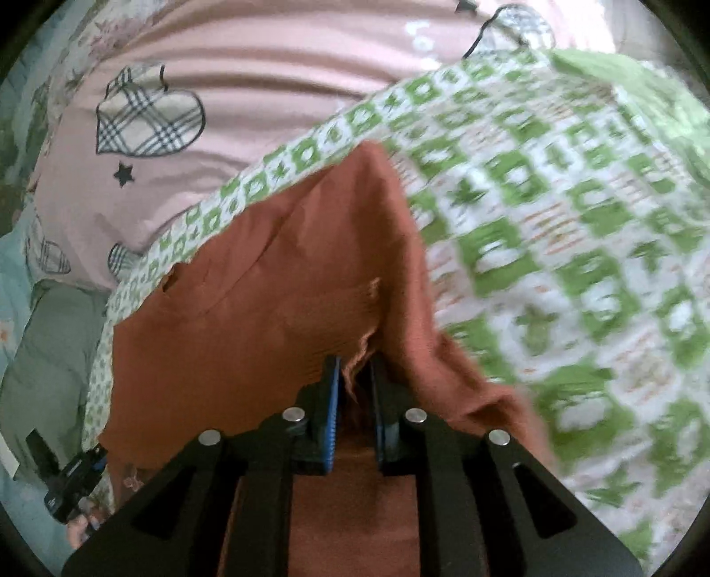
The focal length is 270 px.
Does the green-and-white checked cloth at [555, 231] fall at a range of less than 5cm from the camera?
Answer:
no
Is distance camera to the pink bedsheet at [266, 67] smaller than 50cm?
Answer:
yes
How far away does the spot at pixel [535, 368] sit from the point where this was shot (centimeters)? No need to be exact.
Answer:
10cm
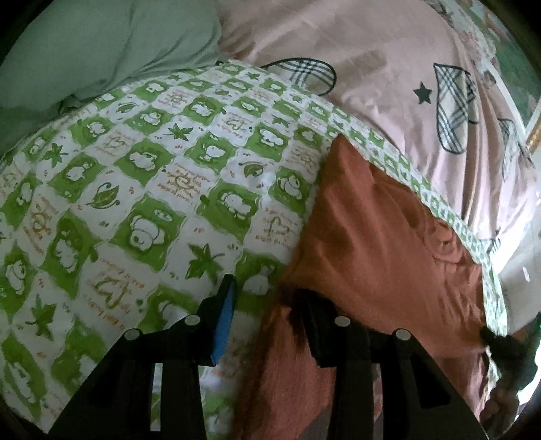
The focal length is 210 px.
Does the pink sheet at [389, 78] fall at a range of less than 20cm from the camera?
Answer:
no
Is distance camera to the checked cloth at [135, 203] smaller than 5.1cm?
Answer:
no
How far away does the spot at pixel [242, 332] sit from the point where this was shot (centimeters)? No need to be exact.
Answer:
11cm
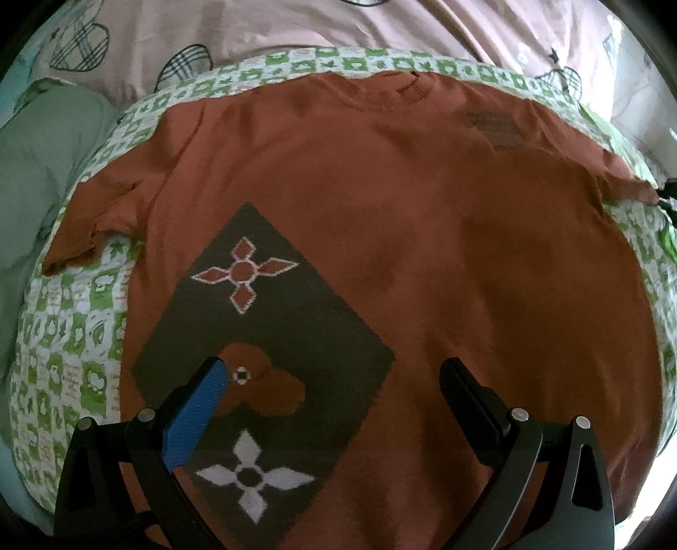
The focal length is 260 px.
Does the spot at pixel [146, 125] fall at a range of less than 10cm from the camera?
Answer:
no
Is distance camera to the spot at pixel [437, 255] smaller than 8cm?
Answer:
no
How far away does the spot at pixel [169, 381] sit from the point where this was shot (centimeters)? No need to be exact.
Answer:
14cm
